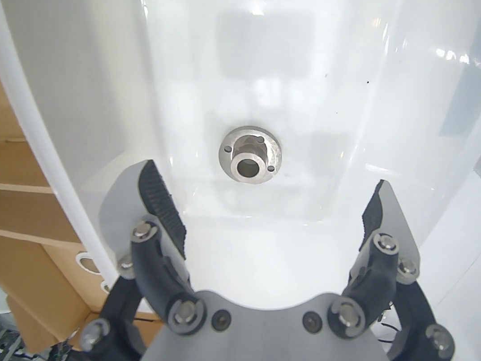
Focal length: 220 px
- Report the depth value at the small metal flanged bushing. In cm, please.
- 17.0 cm
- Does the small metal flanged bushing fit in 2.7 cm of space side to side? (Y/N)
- N
